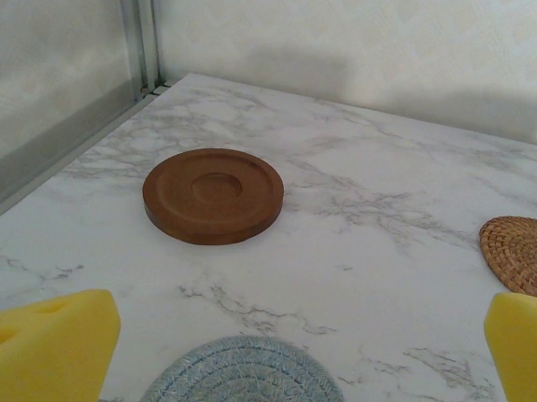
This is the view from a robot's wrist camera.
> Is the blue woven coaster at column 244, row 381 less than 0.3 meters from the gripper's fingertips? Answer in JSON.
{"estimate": true}
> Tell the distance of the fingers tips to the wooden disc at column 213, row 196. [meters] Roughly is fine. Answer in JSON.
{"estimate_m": 0.20}
